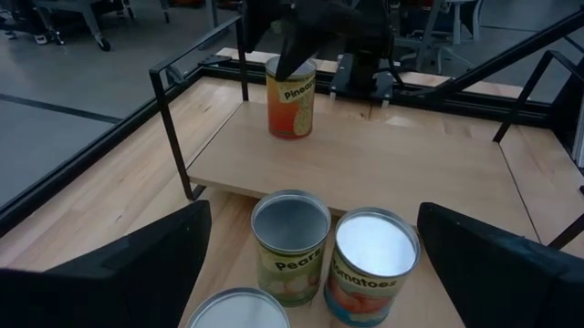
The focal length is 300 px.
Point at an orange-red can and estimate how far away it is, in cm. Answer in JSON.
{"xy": [290, 94], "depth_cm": 37.9}
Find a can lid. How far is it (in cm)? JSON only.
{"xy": [242, 308], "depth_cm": 19.9}
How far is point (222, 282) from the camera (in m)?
0.309
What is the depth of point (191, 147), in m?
0.484
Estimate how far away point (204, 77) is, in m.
0.688
